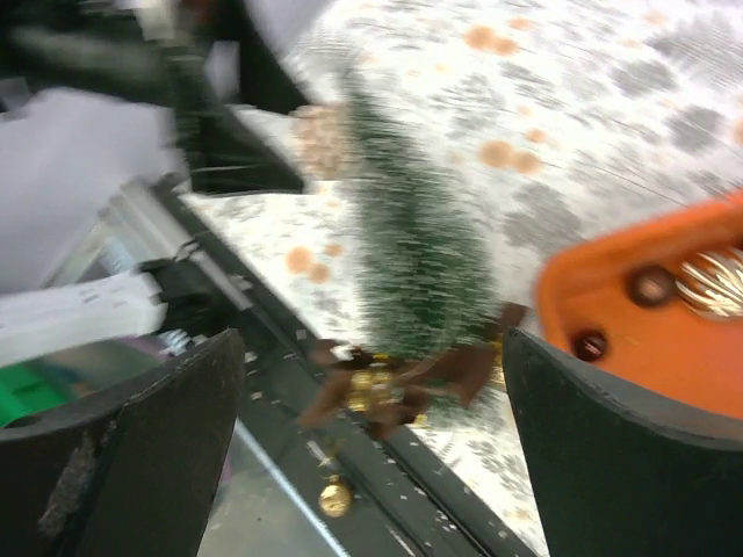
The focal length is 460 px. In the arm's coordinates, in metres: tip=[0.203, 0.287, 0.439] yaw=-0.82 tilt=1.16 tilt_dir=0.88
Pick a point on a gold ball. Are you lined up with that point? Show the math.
Gold ball: pixel (337, 498)
Going straight down, the gripper lands at: (443, 373)
Gap right in the image ≈ -0.173 m
Gap up in the image ≈ -0.121 m
Image right, in the arm's axes = (cos(yaw), sin(yaw)) = (cos(-0.82), sin(-0.82)) = (0.682, -0.731)
Image up, in the arm's axes = (-sin(yaw), cos(yaw)) = (0.731, 0.682)
Move = gap right · image right + gap up · image up = -0.173 · (0.682, -0.731) + (-0.121) · (0.731, 0.682) = (-0.206, 0.044) m
Goal = tip + move = (0.203, 0.287) + (-0.206, 0.044) = (-0.003, 0.331) m
Distance to move = √((-0.206)² + 0.044²) = 0.211 m
Lined up (within 0.02 m)? 0.211 ≥ 0.02, so no
